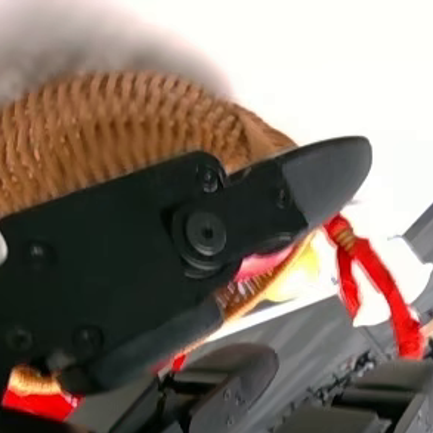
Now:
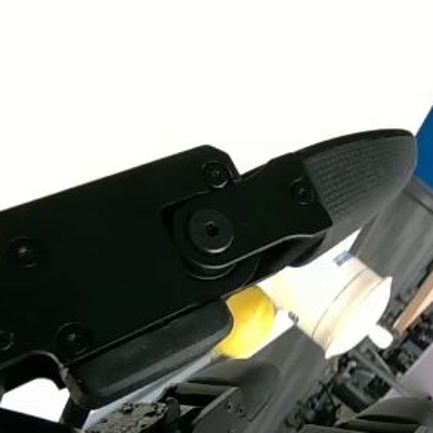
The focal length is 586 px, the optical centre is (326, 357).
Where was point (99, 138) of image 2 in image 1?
[211, 55]
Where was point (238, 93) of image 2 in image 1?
[337, 51]
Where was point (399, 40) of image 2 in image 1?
out of view
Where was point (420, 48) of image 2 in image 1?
out of view
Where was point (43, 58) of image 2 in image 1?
out of view
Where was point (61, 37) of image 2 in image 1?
out of view
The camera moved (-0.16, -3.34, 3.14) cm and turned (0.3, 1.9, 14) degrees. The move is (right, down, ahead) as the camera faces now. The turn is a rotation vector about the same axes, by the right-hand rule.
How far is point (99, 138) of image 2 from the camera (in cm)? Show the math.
In image 1: (211, 55)
Lens distortion: small
With the camera's turn undone = (211, 55) rotated by (-0.3, -1.9, -14) degrees = (121, 95)
Disparity in y = 95 - 138 = -43 px
Pixels from centre = 95 - 357 = -262 px
Depth = (focal length × move down - pixels from centre × move ahead) / disparity = (586 × (-3.34) - (-262) × 3.14) / (-43) = (-1957.24 - (-822.68)) / (-43) = -1134.56 / (-43) = 26.4 cm
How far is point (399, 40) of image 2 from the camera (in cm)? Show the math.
In image 1: out of view, so can't triangulate
Depth ≈ 45.6 cm
